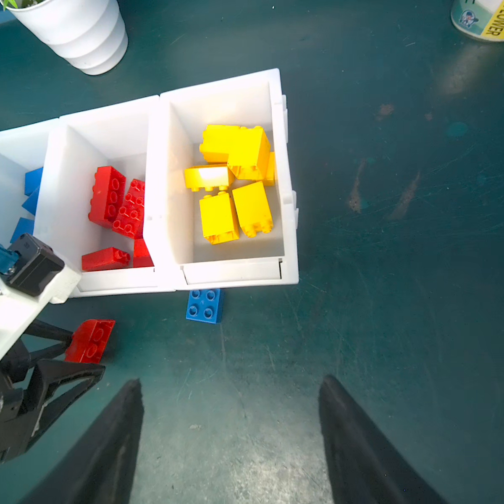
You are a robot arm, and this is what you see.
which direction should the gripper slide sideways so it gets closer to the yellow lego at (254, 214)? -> right
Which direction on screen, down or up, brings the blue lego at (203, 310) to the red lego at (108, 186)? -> up
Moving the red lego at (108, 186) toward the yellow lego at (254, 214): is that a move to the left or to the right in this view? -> right
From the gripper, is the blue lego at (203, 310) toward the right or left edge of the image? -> left
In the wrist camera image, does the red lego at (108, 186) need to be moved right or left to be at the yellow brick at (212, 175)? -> right
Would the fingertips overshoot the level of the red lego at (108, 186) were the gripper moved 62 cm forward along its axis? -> yes
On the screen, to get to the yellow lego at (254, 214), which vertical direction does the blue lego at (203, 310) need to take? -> up
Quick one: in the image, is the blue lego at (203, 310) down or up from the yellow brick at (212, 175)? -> down
